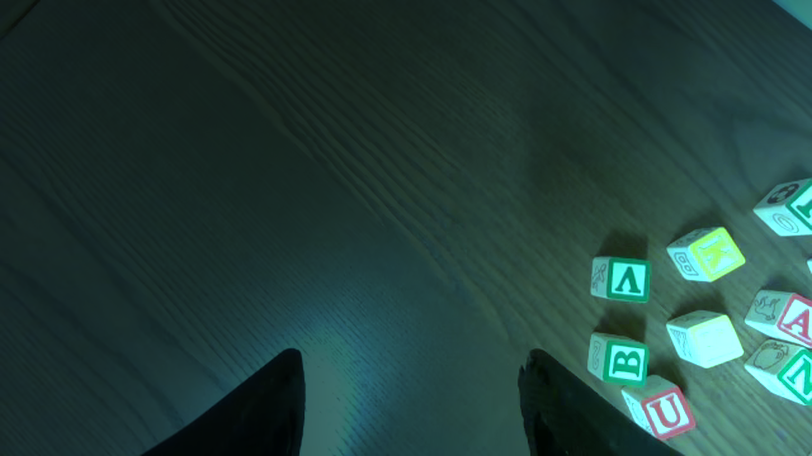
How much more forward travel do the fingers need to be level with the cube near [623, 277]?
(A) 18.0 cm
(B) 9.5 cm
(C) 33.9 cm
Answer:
A
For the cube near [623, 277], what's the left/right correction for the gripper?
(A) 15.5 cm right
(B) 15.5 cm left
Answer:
A
